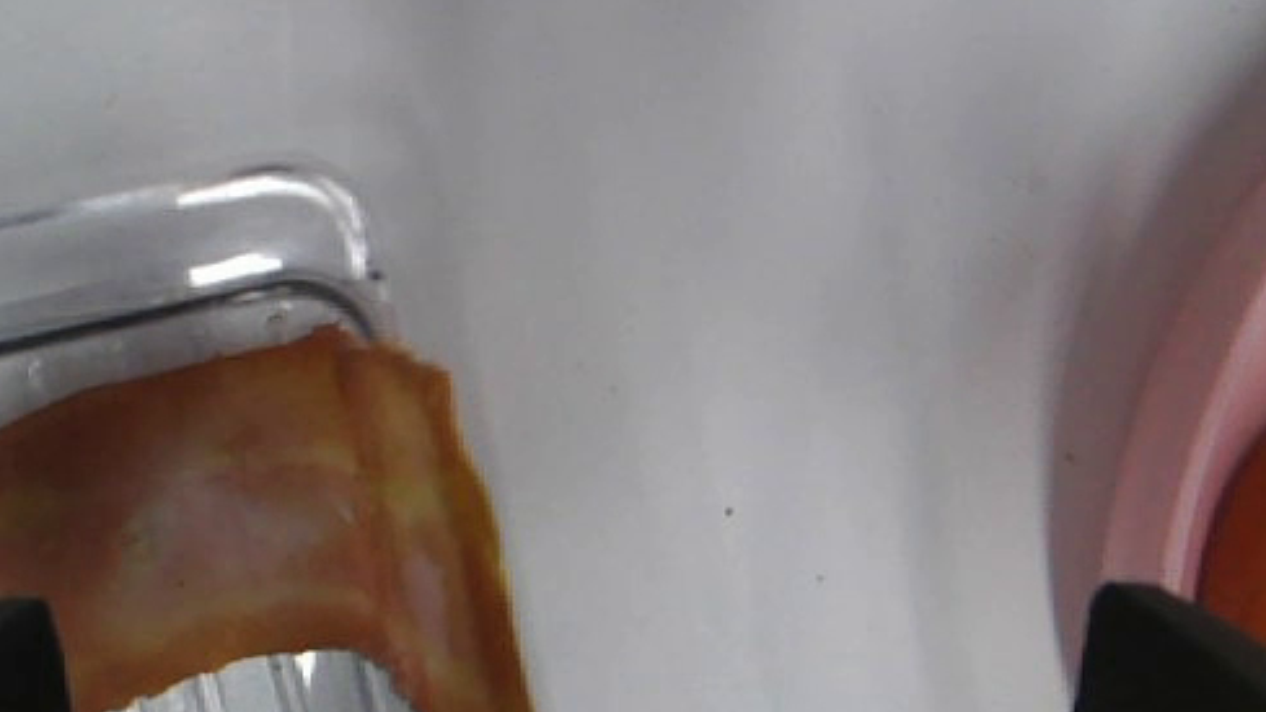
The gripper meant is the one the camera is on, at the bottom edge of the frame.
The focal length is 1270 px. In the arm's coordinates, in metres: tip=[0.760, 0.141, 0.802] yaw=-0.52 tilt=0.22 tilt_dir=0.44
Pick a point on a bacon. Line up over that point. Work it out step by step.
Bacon: at (275, 500)
Where the gripper would land: (504, 475)
Error right in the picture ~ -0.032 m
Error up in the picture ~ -0.001 m
Picture right, in the arm's axes = (cos(yaw), sin(yaw)) = (cos(-0.52), sin(-0.52)) = (0.868, -0.497)
Picture up, in the arm's axes = (-sin(yaw), cos(yaw)) = (0.497, 0.868)
Move = error right * picture right + error up * picture up = -0.032 * (0.868, -0.497) + (-0.001) * (0.497, 0.868) = (-0.028, 0.015) m
New position = tip + move = (0.760, 0.141) + (-0.028, 0.015) = (0.732, 0.156) m
Length of the move = sqrt((-0.028)**2 + 0.015**2) = 0.032 m
Already lined up (within 0.02 m)? 0.032 >= 0.02, so no
